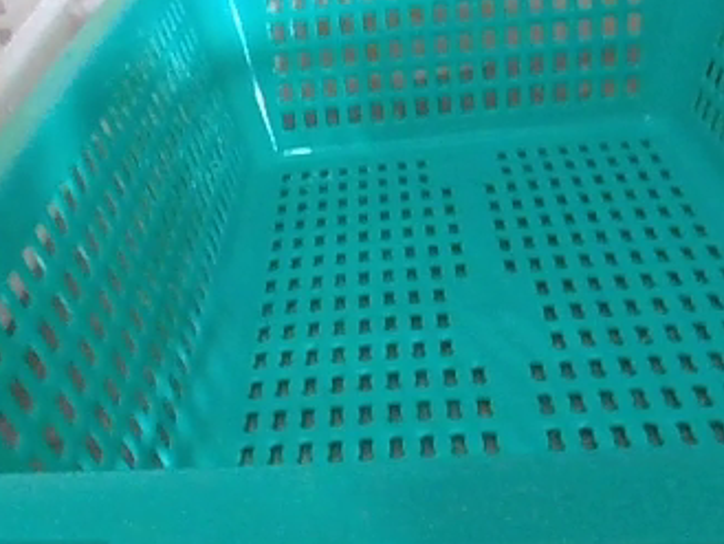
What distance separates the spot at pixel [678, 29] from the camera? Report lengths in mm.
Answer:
about 396 millimeters
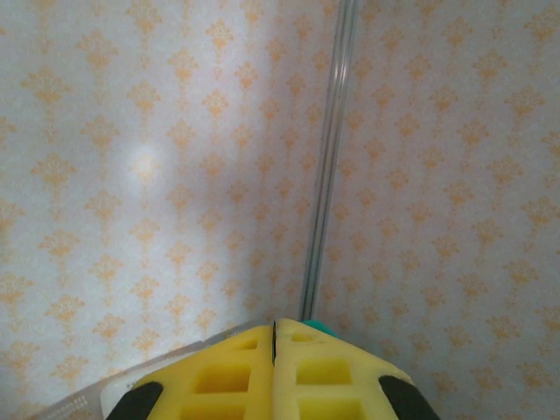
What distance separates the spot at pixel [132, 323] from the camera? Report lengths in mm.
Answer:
about 693 millimeters
